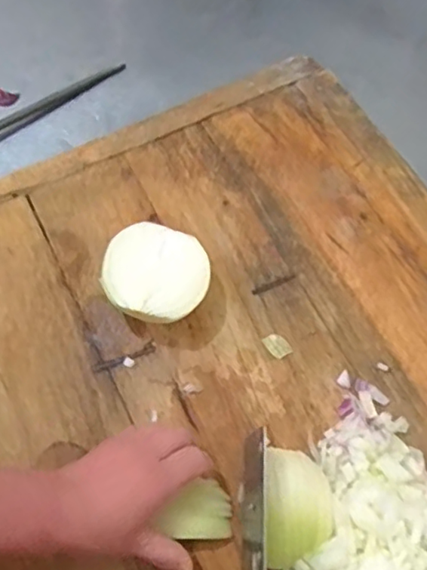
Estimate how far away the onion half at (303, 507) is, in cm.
45.9
